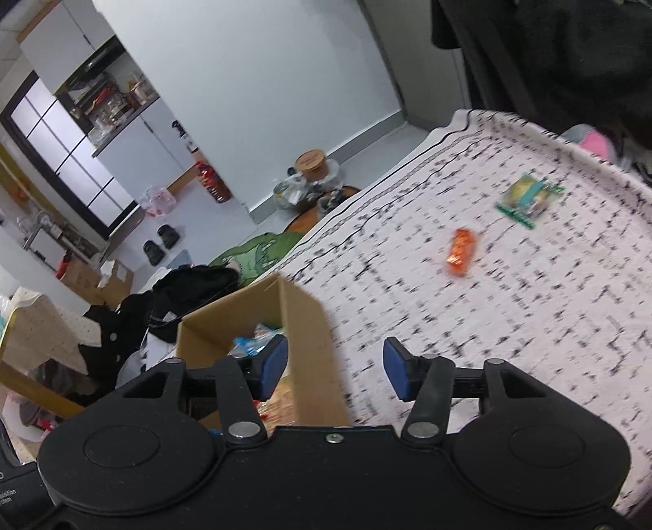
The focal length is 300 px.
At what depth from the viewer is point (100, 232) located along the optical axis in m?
2.382

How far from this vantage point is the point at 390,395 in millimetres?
271

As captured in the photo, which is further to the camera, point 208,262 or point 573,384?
point 208,262

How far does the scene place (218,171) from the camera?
3.911ft

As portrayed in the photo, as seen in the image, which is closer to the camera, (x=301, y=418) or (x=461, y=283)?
(x=301, y=418)

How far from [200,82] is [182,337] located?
3.469 feet

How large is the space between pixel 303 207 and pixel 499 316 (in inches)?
42.04

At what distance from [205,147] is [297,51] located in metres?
0.547

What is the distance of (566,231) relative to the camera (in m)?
0.267

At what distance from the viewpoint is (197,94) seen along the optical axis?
95.5 centimetres

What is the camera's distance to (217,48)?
868 millimetres

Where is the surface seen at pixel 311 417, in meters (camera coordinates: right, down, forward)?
(-0.018, 0.113, 0.211)

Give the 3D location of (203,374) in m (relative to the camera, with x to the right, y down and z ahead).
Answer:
(-0.041, 0.034, 0.085)

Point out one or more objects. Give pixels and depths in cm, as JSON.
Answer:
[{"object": "orange packet", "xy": [461, 252], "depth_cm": 29.6}, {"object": "green-edged packet", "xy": [528, 200], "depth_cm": 28.8}]

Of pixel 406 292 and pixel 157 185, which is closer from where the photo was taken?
pixel 406 292

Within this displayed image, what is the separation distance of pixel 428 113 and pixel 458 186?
3.484 ft

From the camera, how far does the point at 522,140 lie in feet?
1.138

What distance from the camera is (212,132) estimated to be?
107.9cm
